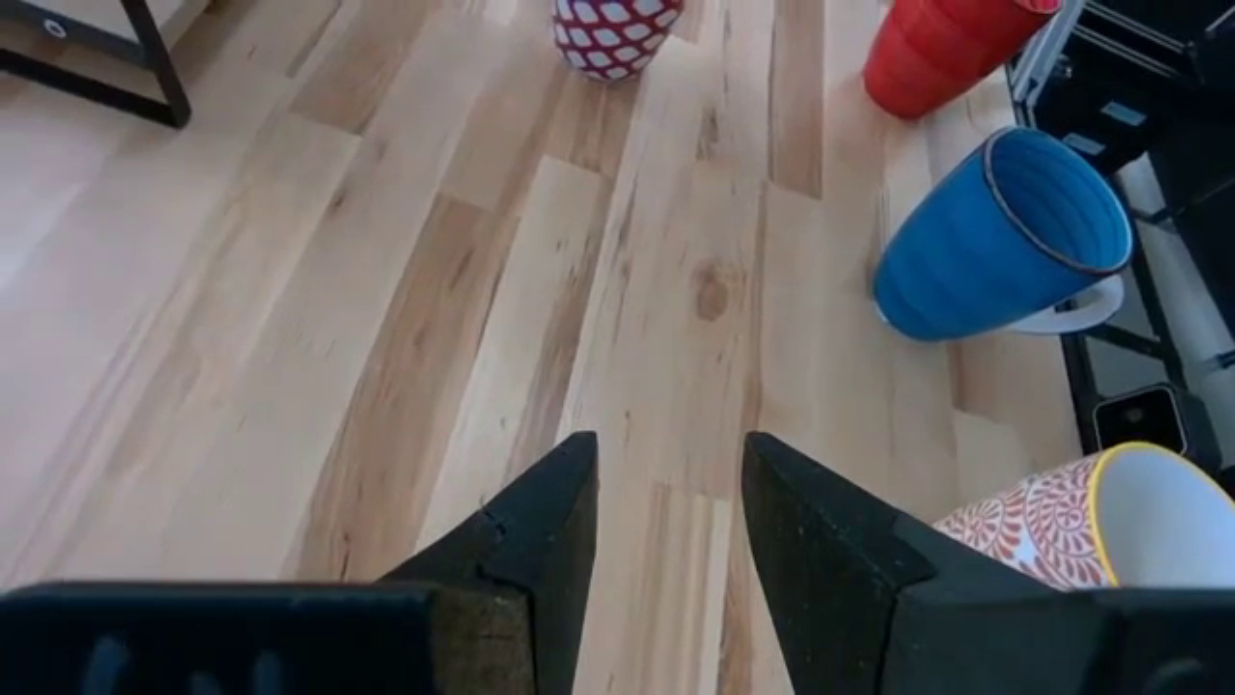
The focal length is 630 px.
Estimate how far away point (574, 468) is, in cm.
8.8
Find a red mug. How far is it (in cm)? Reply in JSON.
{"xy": [946, 39], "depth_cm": 40.6}
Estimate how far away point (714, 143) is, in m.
0.40
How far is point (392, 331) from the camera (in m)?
0.28
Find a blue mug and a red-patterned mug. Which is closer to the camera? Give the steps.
Blue mug: pixel (1014, 238), depth ≈ 28.4 cm
Red-patterned mug: pixel (610, 31), depth ≈ 35.3 cm
Compare the depths: 28.4 < 35.3
Closer: blue mug
